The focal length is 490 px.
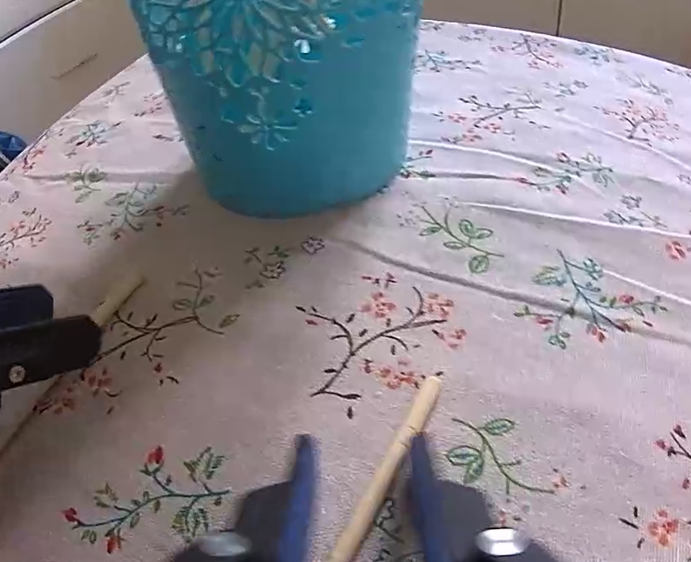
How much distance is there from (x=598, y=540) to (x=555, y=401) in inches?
1.73

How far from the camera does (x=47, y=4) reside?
0.931m

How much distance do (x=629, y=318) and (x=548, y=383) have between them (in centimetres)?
4.4

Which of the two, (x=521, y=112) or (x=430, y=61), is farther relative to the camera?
(x=430, y=61)

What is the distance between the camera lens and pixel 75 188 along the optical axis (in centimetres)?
24.2

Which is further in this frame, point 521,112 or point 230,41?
point 521,112

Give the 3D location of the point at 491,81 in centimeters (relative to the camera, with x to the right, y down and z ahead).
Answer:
(9.0, -12.7, 28.1)

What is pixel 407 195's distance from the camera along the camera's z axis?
0.206m

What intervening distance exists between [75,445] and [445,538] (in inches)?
4.80

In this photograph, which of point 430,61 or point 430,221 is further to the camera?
point 430,61

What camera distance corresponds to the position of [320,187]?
0.195 meters

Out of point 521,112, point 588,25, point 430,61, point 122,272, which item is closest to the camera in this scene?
point 122,272

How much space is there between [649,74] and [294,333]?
31.8cm

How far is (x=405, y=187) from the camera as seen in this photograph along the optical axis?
0.692 feet

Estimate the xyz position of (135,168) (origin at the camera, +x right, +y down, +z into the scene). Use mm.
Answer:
(-115, -63, 247)

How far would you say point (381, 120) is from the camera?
187 millimetres

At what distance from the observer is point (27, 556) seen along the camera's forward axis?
10.8cm

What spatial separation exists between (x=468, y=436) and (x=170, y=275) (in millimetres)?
127

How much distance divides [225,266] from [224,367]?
4.8 cm

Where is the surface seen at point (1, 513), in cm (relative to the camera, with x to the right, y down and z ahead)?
(-11.4, 7.2, 11.8)

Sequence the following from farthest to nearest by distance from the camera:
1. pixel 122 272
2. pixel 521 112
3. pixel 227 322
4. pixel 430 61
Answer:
pixel 430 61, pixel 521 112, pixel 122 272, pixel 227 322

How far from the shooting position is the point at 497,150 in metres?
0.226

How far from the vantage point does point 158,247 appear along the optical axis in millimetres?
199
